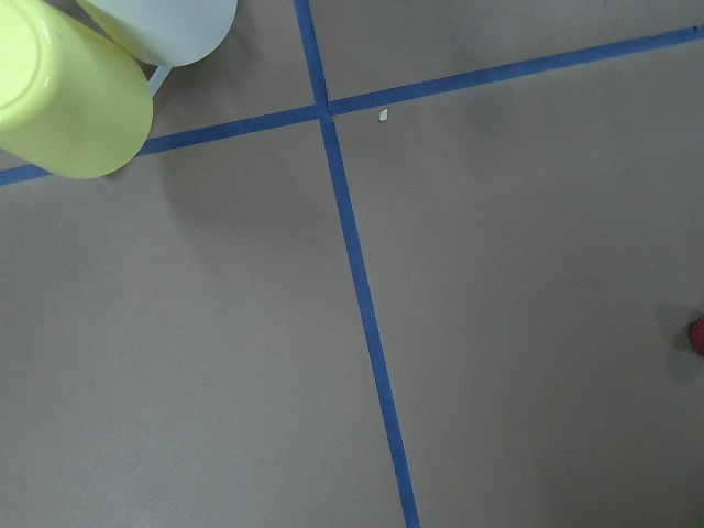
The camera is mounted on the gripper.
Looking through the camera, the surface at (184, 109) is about 34.2 centimeters away.
